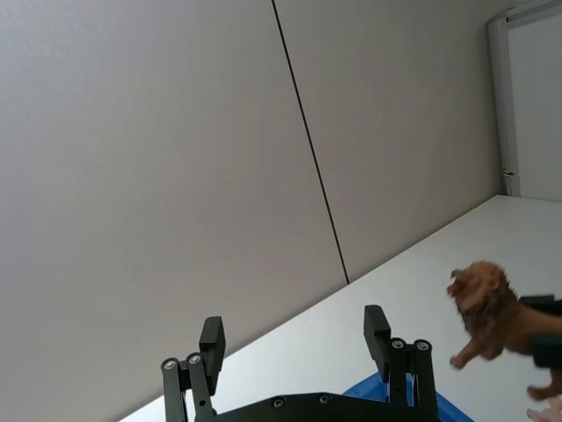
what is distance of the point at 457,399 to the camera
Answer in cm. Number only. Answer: 35.0
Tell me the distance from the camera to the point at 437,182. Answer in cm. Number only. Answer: 66.2
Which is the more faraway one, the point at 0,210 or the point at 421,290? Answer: point at 421,290
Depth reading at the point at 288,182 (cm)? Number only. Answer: 52.0
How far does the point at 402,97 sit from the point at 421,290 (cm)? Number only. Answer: 32.2
